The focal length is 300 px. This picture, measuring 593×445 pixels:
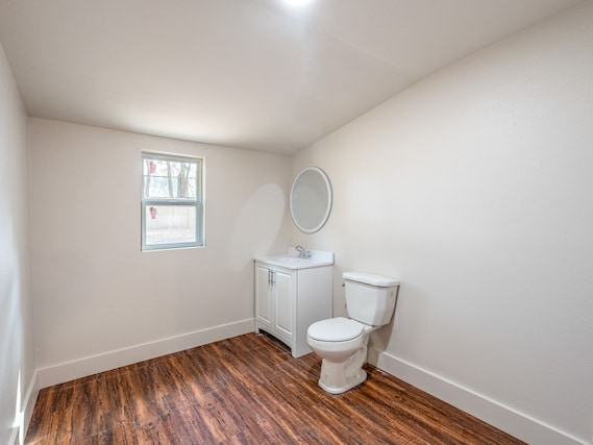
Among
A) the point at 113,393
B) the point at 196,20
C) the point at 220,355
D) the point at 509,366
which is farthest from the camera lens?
the point at 220,355

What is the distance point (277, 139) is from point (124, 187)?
1458 millimetres

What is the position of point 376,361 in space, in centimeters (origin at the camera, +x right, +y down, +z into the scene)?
(68, 118, 260)

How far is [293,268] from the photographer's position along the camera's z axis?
9.04 ft

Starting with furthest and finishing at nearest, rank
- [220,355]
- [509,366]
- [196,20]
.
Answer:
[220,355] → [509,366] → [196,20]

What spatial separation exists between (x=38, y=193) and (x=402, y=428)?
2.94 m

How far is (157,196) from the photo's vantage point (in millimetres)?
2785

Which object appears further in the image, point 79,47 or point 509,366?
point 509,366

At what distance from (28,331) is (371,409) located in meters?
2.35

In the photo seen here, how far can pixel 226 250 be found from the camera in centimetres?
315

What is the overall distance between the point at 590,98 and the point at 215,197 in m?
2.77

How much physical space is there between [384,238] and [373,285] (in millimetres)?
417

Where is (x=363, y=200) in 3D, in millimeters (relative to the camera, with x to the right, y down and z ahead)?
(593, -196, 2725)

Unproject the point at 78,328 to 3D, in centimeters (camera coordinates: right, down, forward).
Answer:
(-171, 83, 237)

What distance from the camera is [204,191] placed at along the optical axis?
300 centimetres

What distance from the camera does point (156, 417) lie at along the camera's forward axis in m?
1.95

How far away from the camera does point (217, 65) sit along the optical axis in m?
1.82

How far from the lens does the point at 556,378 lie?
5.49 ft

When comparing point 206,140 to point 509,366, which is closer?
point 509,366

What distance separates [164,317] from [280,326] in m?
1.08

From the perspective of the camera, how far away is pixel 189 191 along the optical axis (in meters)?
2.97

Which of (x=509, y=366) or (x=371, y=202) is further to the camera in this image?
(x=371, y=202)

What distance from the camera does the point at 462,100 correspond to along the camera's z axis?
2.04 meters
